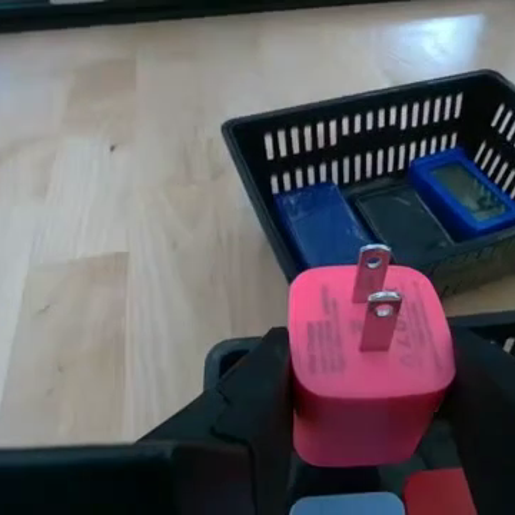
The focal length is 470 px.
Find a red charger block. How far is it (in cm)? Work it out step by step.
Pixel: (371, 338)
Edge pixels: (291, 358), (452, 352)
Span in pixels = √((452 − 291)² + (358 − 352)²) = 161 px
True span ≈ 3.2 cm
Depth = focal length × true span ÷ span in pixels = 470 × 3.2 ÷ 161 = 9.3 cm
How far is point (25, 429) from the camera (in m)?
0.176
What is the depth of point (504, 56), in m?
0.380
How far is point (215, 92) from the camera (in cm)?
33.7
